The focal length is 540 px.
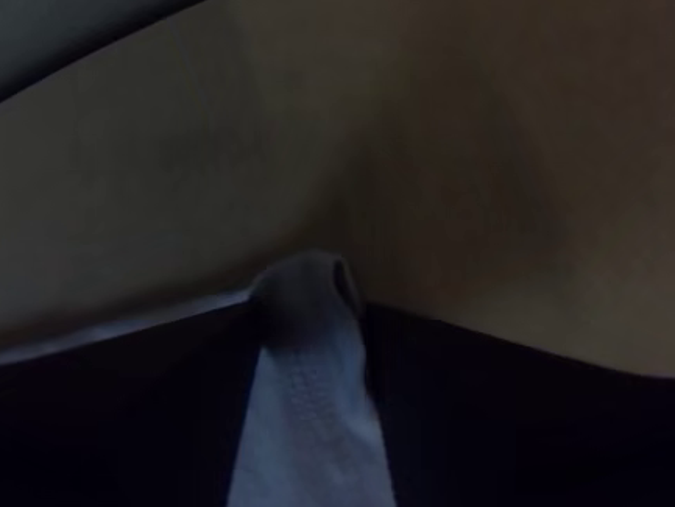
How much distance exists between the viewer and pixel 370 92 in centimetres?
11.9

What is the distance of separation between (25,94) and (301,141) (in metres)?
0.083

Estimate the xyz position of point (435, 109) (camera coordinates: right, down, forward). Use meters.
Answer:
(0.023, -0.032, 0.118)

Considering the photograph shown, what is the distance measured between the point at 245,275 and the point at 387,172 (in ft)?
0.128

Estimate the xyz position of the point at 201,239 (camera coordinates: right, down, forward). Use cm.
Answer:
(-3.1, -0.3, 12.1)

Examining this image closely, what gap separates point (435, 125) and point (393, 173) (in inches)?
0.58

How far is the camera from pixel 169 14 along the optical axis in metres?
0.139

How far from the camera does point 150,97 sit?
4.91 inches

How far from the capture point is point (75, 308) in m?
0.123

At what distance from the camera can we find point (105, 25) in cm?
13.7

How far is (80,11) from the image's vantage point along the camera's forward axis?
130 millimetres

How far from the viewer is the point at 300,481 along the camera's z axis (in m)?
0.113

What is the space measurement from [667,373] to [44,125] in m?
0.172

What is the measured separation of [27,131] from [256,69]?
0.223 ft

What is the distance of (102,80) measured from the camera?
12.7cm

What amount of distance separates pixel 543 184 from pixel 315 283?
2.17 inches

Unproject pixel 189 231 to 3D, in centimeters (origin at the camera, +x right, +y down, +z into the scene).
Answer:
(-3.4, -0.5, 12.1)

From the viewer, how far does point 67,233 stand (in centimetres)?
12.4
